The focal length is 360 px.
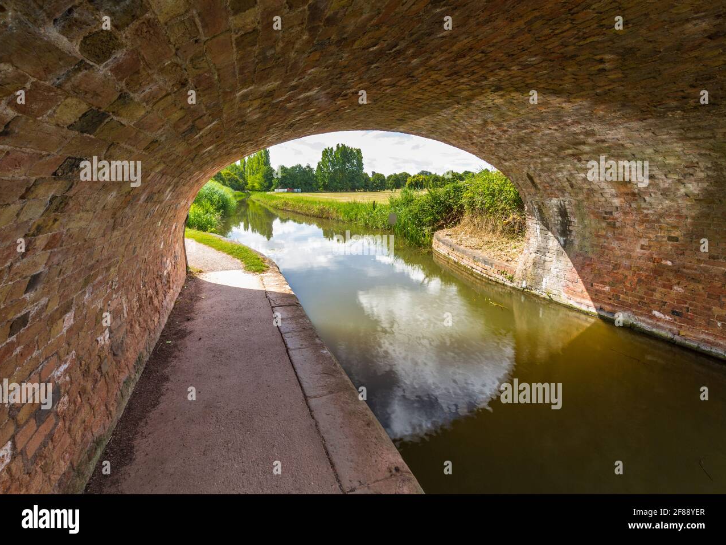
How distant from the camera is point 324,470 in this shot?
2.80 metres

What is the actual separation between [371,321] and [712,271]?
5.54 m

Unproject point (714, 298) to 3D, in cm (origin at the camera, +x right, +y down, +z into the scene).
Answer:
(538, 40, 554)

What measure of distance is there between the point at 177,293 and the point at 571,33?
6.82 metres

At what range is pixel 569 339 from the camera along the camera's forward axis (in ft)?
21.5

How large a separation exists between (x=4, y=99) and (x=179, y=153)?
2051 millimetres

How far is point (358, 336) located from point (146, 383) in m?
3.52

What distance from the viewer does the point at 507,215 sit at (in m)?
12.2

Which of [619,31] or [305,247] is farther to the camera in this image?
[305,247]

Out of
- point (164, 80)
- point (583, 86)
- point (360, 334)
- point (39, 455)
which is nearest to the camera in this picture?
point (164, 80)

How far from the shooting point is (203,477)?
2711mm

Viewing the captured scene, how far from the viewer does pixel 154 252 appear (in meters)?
5.03

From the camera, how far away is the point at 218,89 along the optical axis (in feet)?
6.99

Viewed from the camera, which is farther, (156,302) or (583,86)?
(156,302)

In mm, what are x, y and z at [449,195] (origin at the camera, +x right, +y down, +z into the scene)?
(3945, -3523, 16530)

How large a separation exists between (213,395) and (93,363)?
3.88 feet

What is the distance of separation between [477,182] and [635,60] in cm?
1123

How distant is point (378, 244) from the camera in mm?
16765

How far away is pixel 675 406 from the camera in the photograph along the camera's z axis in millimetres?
4635

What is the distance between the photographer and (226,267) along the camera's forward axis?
9181 mm

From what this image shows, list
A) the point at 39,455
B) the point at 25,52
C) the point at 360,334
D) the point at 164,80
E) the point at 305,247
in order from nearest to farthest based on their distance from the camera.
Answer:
the point at 25,52 < the point at 164,80 < the point at 39,455 < the point at 360,334 < the point at 305,247

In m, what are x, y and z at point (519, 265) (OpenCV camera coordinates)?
(4.07, -0.19, 9.43)
